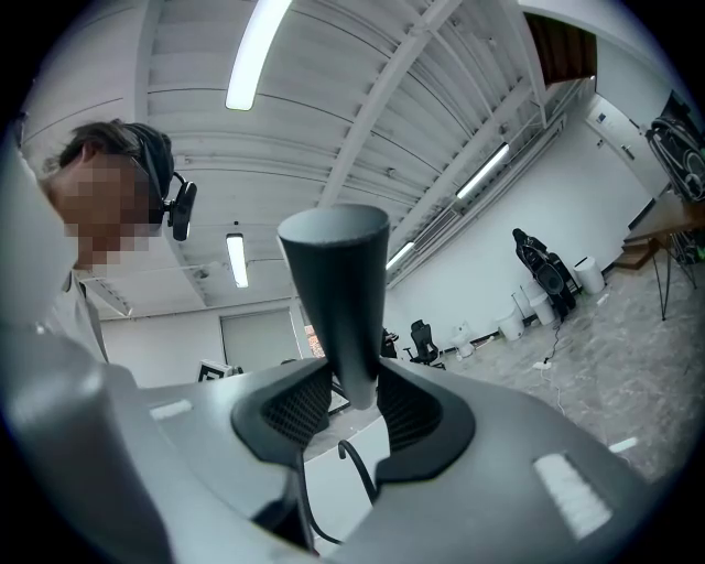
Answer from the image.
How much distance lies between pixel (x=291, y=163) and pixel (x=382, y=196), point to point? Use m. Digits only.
1.385
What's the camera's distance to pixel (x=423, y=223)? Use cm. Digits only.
333.6
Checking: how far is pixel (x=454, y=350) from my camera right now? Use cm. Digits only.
365.7
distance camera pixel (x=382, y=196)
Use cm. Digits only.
231.9
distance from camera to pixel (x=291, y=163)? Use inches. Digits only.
55.7
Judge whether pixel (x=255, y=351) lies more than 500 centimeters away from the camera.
no
